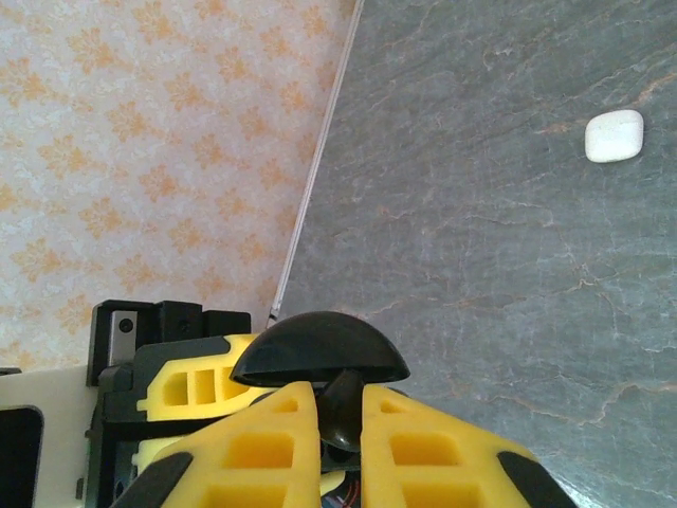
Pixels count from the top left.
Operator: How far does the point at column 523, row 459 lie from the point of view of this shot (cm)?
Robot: about 6.1 cm
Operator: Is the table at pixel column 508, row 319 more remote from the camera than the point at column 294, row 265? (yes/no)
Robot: no
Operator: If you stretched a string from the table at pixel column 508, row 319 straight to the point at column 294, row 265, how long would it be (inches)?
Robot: about 14.9 in
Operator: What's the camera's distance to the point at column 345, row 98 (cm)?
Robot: about 68.5 cm
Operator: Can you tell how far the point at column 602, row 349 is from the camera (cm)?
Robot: about 36.5 cm
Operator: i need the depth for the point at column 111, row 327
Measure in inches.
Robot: about 6.7 in
